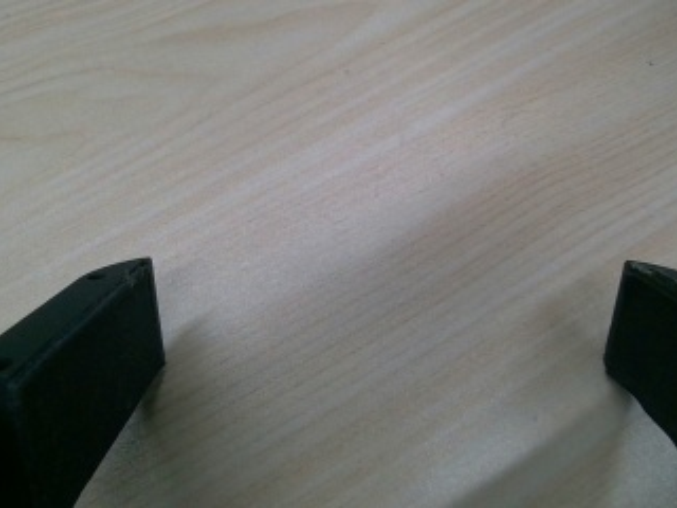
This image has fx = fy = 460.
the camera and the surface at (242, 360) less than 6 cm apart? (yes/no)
no
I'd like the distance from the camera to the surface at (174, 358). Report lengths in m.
0.101 m
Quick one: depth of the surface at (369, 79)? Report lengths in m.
0.134 m
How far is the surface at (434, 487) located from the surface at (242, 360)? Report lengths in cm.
4.7 cm
